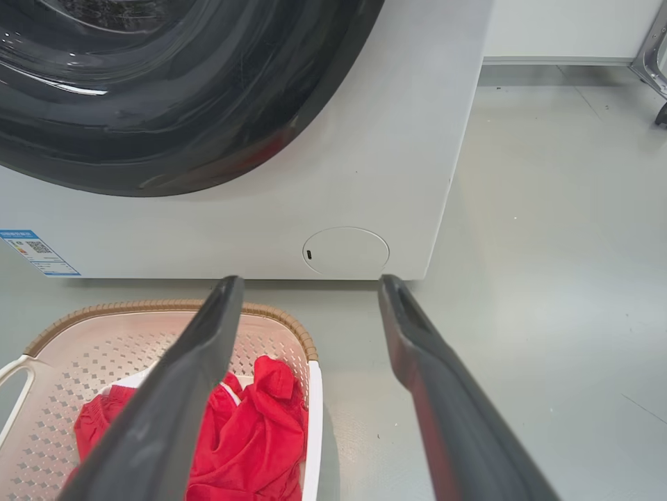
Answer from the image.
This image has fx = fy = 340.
How far from the camera would you say the spot at (x=61, y=423) is in inches? Answer: Measured from the camera, the spot at (x=61, y=423) is 13.1in away.
What's the camera's distance to the spot at (x=347, y=479) in inches? Answer: In camera coordinates, the spot at (x=347, y=479) has a depth of 13.6in.
What's the length of the vector from the spot at (x=192, y=219) to the spot at (x=61, y=423) in inches? Answer: From the spot at (x=192, y=219) to the spot at (x=61, y=423) it is 10.3in.
Give the depth of the spot at (x=192, y=219) relative to the camera. Measure in inches. Answer: The spot at (x=192, y=219) lies at roughly 15.6in from the camera.
Tell me how far into the scene the spot at (x=75, y=27) sits, measured from the camera. Measure in inches. Answer: Measured from the camera, the spot at (x=75, y=27) is 11.0in away.
So is the spot at (x=627, y=411) further from the camera than 23in, would you say? Write 1 for yes and 0 for no. Answer: 0
what's the gap in depth from the spot at (x=278, y=34) to the spot at (x=483, y=284)
Measure in inches. Answer: Subtracting the depth of the spot at (x=278, y=34) from that of the spot at (x=483, y=284) gives 10.7in.
what's the real distance the spot at (x=483, y=284) to the spot at (x=75, y=27)
Measure in inches. Answer: Measured point to point, the spot at (x=483, y=284) and the spot at (x=75, y=27) are 21.5in apart.
